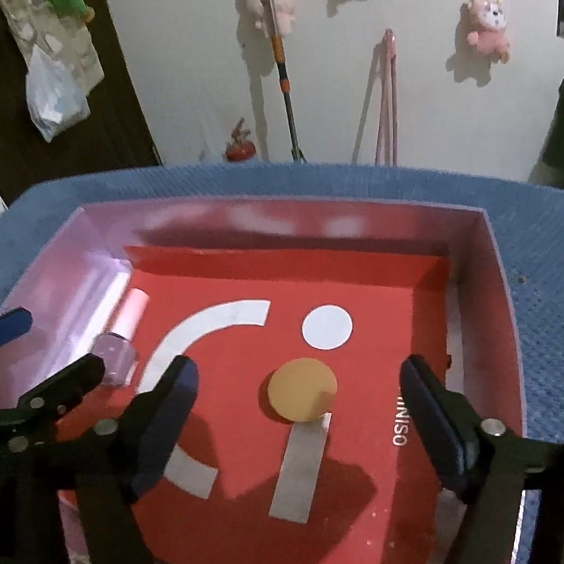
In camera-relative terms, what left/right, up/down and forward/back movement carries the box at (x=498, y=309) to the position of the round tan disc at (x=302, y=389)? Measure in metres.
Left: 0.094 metres, down: 0.047 metres, forward: 0.035 metres
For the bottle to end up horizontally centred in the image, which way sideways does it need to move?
Right
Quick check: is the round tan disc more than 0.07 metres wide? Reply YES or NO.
NO
